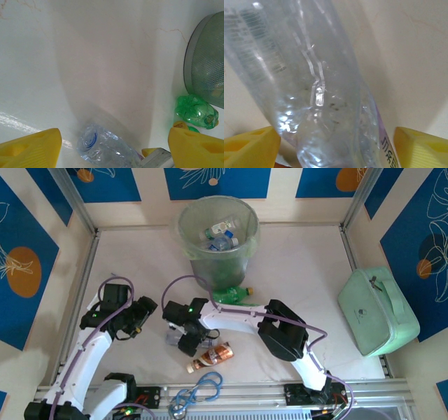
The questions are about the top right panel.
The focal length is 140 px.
* **lens-to-spot at pixel (x=256, y=34) distance:** 9.2 cm
* **real distance the spot at pixel (x=439, y=121) to the spot at pixel (x=360, y=10):** 11.6 cm
* **more distant: the spot at pixel (x=360, y=10) or the spot at pixel (x=439, y=121):** the spot at pixel (x=439, y=121)
* **depth reading for the spot at pixel (x=419, y=98):** 11.3 cm
* **the spot at pixel (x=249, y=99) distance from lens:** 11.0 cm
* **range the spot at pixel (x=419, y=98) to the spot at pixel (x=297, y=30):** 10.9 cm
* **Euclidean distance the spot at pixel (x=256, y=34) to the spot at pixel (x=444, y=110):** 15.9 cm
* **distance from camera to the spot at pixel (x=444, y=110):** 11.7 cm
